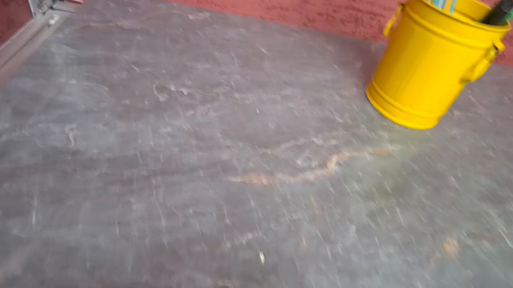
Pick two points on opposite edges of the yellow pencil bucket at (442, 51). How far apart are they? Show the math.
Physical size ≈ 10.1 cm
Opposite edges: (389, 21), (465, 85)
Size in the image = √((465 − 389)² + (85 − 21)²) = 99 px
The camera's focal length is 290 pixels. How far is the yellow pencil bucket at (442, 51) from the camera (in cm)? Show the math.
Distance = focal length × physical size ÷ size in the image = 290 × 10.1 ÷ 99 = 29.6 cm
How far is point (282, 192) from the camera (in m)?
0.243
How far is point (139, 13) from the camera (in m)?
0.402
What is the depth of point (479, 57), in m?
0.284
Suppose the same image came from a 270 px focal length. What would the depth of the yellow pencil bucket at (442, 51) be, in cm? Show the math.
Distance = focal length × physical size ÷ size in the image = 270 × 10.1 ÷ 99 = 27.5 cm
